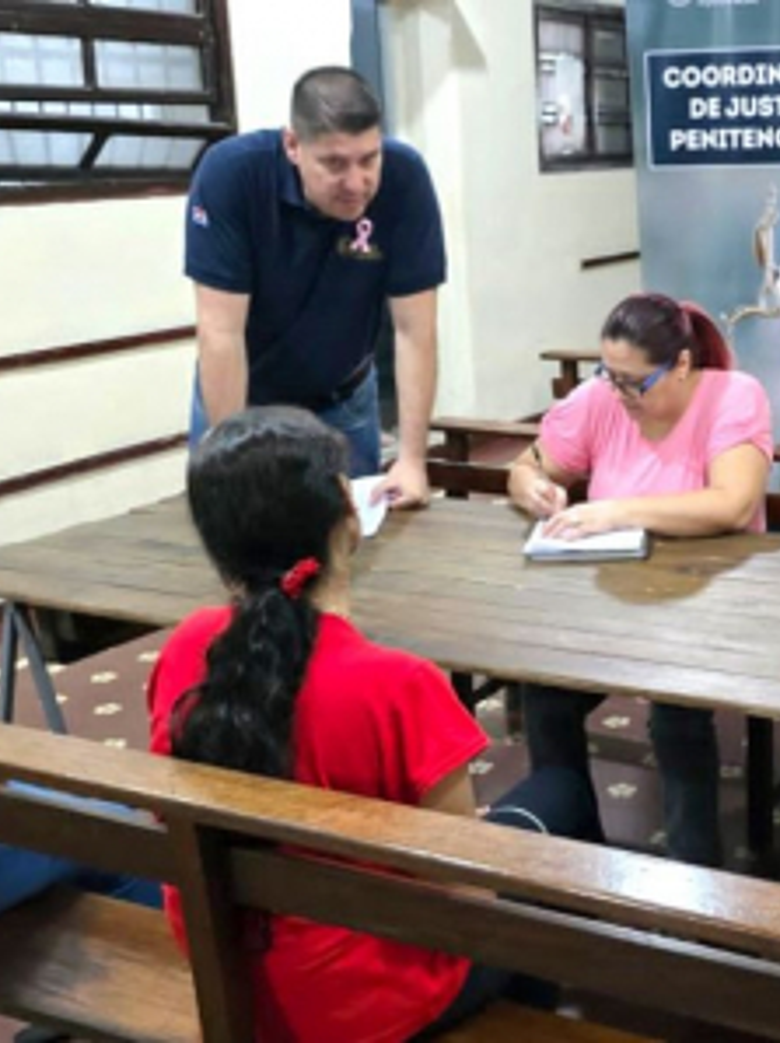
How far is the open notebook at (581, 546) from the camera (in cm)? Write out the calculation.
Edge pixels: (525, 542), (650, 542)
True size ~ 20.0 cm
Size in pixels = 650 - 525 = 125 px
Focal length ~ 1470 px
Depth = focal length * true size / size in pixels = 1470 * 20.0 / 125 = 235.2 cm
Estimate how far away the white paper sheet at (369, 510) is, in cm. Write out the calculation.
Edge pixels: (365, 476), (375, 535)
True size ~ 10.7 cm
Size in pixels = sqrt((375 - 365)**2 + (535 - 476)**2) = 60 px
Depth = focal length * true size / size in pixels = 1470 * 10.7 / 60 = 262.1 cm
